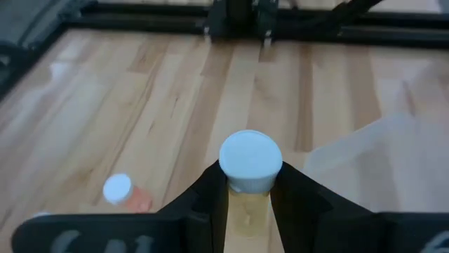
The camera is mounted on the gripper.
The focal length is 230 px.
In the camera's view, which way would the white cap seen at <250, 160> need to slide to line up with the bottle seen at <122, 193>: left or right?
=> left
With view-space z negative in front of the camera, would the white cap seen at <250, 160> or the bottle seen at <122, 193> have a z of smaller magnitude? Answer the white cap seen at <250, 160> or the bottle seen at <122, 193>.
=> the white cap
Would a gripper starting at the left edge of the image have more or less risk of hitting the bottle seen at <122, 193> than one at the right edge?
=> more
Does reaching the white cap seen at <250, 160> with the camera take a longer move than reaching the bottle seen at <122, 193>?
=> no
